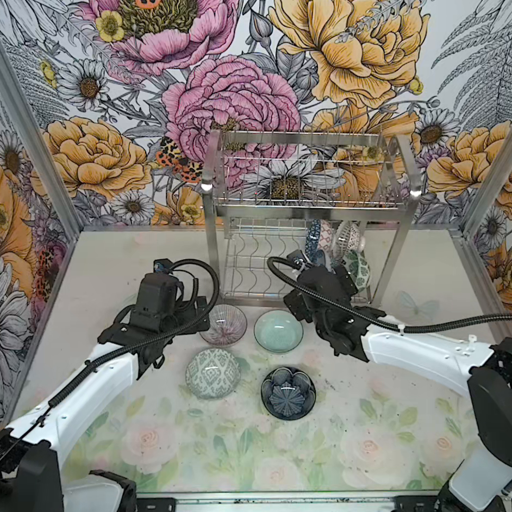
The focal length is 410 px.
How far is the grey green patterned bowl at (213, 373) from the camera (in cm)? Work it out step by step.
Real size ≈ 11.0 cm
Opposite edges: (213, 347), (213, 399)
Apparent size = 399 − 347 = 52 px
Depth = focal length × real size / apparent size = 410 × 11.0 / 52 = 86.7 cm
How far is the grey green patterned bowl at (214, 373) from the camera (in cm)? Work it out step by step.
Real size ≈ 12.0 cm
Opposite edges: (186, 373), (241, 373)
Apparent size = 241 − 186 = 55 px
Depth = focal length × real size / apparent size = 410 × 12.0 / 55 = 89.5 cm
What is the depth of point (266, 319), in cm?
98.5
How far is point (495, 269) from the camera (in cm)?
115.9
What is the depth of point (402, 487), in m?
0.796
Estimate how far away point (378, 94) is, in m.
0.968
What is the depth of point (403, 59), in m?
0.905
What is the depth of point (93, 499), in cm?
57.7
